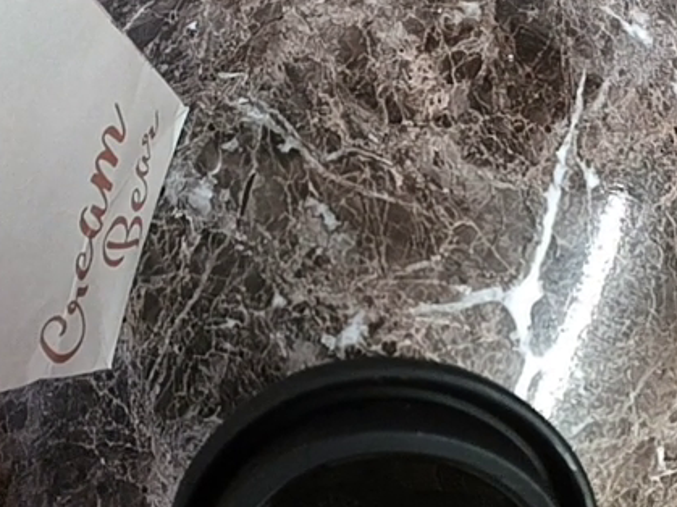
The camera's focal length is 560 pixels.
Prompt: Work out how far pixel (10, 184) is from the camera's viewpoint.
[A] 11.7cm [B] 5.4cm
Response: A

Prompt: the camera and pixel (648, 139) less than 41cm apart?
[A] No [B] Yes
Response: B

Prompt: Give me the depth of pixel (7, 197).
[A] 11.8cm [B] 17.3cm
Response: A

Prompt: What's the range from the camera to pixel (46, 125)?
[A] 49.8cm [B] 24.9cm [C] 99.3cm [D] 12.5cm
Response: D

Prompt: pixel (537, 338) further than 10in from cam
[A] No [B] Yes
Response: A

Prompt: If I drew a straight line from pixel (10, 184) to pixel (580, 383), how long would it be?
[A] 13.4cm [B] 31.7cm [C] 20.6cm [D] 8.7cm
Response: C

